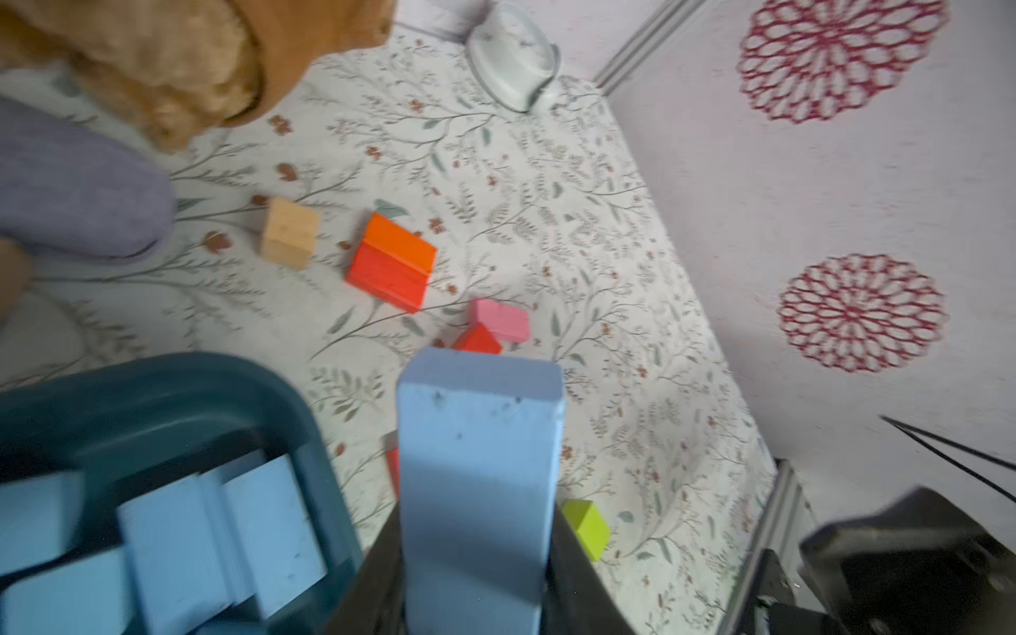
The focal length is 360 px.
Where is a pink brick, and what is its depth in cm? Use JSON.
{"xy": [506, 320], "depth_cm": 31.3}
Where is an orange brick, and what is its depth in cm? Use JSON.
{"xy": [386, 236], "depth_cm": 27.1}
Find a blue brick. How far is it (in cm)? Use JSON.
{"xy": [481, 406], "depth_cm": 5.9}
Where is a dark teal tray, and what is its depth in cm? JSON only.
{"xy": [146, 422], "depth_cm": 17.5}
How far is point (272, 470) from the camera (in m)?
0.178
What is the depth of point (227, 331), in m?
0.209
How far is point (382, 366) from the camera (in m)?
0.253
